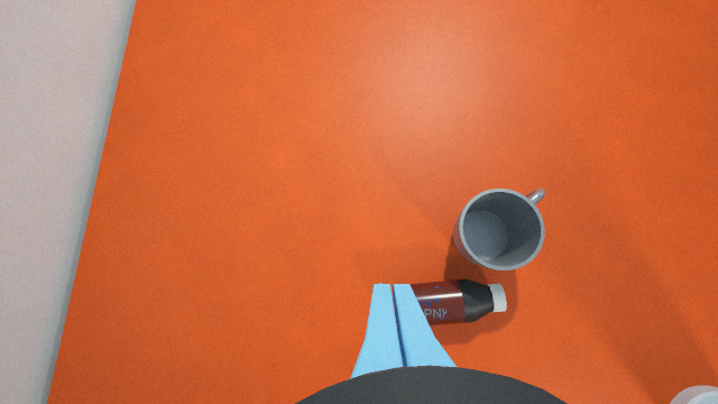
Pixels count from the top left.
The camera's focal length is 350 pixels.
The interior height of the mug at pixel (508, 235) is 3.2 inches.
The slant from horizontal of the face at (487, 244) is 0 degrees.
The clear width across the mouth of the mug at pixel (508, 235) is 2.9 inches.
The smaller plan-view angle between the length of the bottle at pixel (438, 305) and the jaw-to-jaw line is 6 degrees.
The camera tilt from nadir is 12 degrees.
